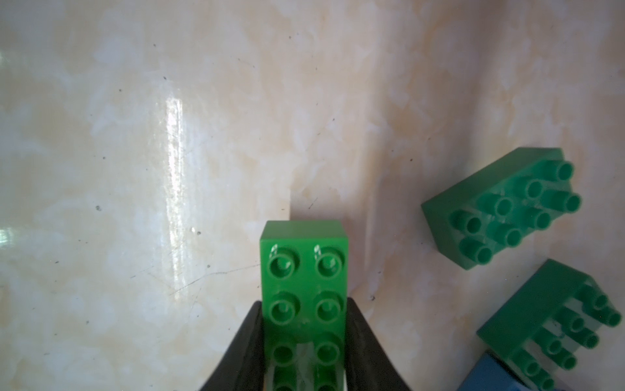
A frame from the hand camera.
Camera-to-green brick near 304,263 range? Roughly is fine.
It's about 8 cm away.
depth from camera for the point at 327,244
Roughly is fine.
It's roughly 8 cm from the lens.
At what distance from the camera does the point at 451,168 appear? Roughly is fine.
Roughly 12 cm.
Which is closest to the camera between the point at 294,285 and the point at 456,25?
Should be the point at 294,285.
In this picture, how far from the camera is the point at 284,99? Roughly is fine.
Its depth is about 11 cm.
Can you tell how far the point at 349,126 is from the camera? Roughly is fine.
About 11 cm from the camera.
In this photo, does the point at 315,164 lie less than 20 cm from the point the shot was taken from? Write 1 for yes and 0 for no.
1
